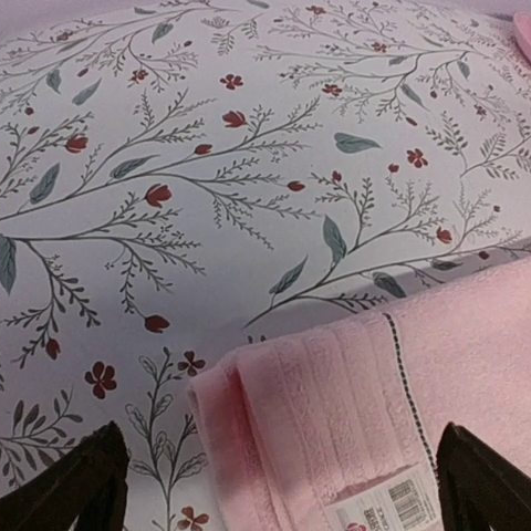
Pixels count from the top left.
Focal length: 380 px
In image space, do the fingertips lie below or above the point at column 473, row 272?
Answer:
In the 2D image, the fingertips are below the point at column 473, row 272.
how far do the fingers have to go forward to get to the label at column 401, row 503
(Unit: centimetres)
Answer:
Around 1.8 cm forward.
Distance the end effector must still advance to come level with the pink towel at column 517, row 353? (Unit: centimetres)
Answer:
7.6 cm.
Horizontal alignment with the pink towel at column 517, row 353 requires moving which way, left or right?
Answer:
right
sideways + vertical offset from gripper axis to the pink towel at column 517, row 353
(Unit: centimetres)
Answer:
The gripper should go 13.0 cm right and 3.6 cm down.
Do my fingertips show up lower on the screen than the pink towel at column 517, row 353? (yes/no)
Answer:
Yes.
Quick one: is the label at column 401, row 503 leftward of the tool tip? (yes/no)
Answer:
no
